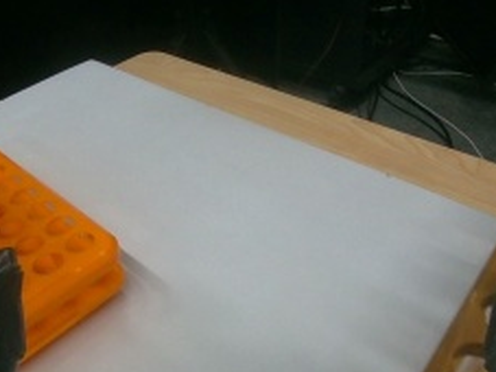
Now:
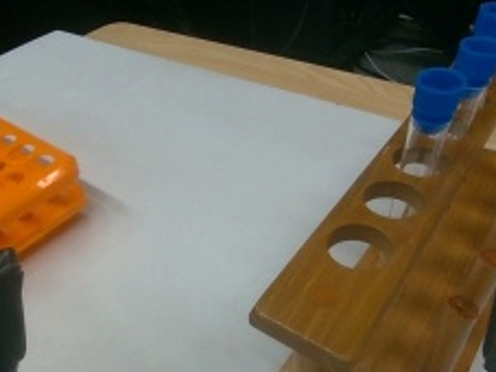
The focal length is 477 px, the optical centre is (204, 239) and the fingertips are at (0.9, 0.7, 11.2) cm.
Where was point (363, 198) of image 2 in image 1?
[453, 360]
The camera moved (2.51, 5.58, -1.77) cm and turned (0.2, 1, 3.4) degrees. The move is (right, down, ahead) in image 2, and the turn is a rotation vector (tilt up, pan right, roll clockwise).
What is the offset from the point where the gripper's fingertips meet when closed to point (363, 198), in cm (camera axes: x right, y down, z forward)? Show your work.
In image 1: (453, 360)
Lens distortion: small
With the camera's turn undone = (453, 360) rotated by (-0.2, -1, -3.4) degrees = (449, 346)
Disparity in y = 346 - 198 = 148 px
Pixels from centre = 346 - 239 = 107 px
Depth = (focal length * move down - pixels from centre * move ahead) / disparity = (477 * 5.58 - 107 * (-1.77)) / 148 = (2661.66 - (-189.39)) / 148 = 2851.05 / 148 = 19.3 cm
Right of the camera = (x - centre x) * depth / focal length = (363 - 204) * 19.3 / 477 = 6.4 cm
Down from the camera = (y - centre y) * depth / focal length = (198 - 239) * 19.3 / 477 = -1.7 cm
Offset = (right, down, depth) - fingertips = (6.4, -1.7, 19.3) - (0.9, 0.7, 11.2) = (5.5, -2.4, 8.1) cm
Between the fingers? no
